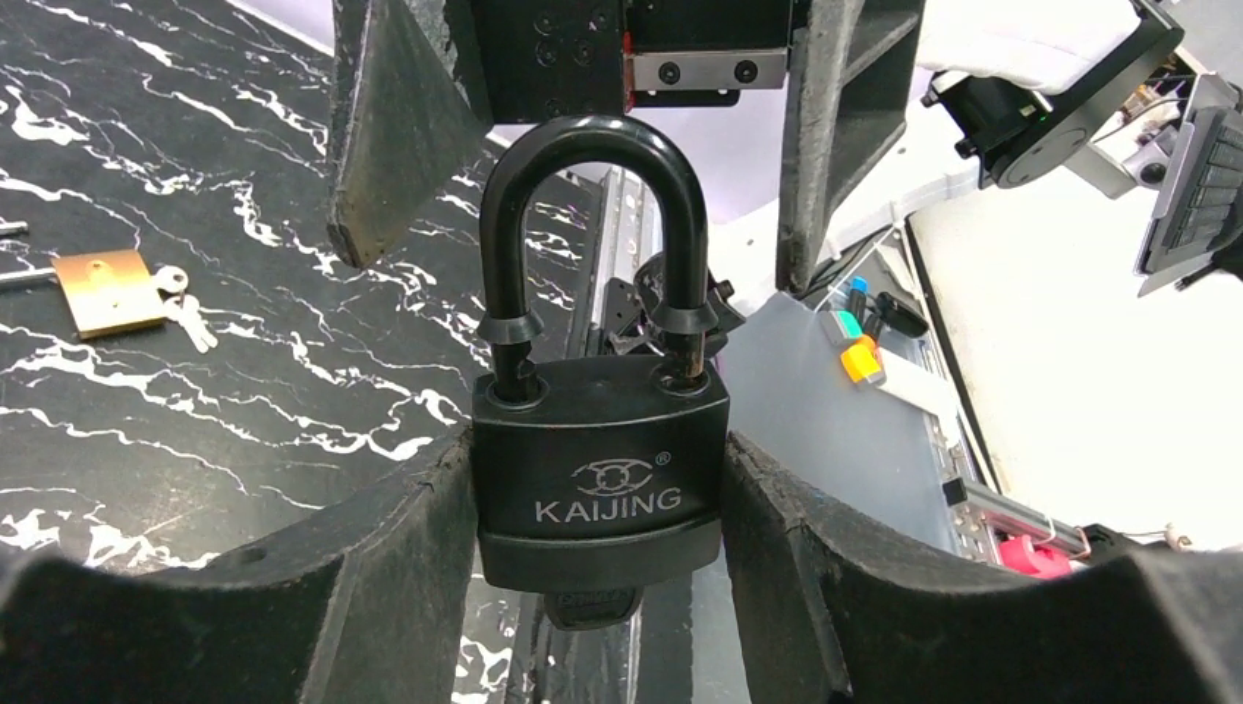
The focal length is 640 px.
(1) Always grabbing the rightmost remaining item in view, which of the key @ column 170, row 277 or the black padlock marked KAIJING gets picked second?
Solution: The key.
(2) Suppose the image were accidentally flipped horizontally. Would the black padlock marked KAIJING then show up to the right or left of the key @ column 170, row 277?
Solution: Left.
(3) Assuming identical actual sizes, which would cover fewer pixels: the black padlock marked KAIJING or the key @ column 170, row 277?
Solution: The key.
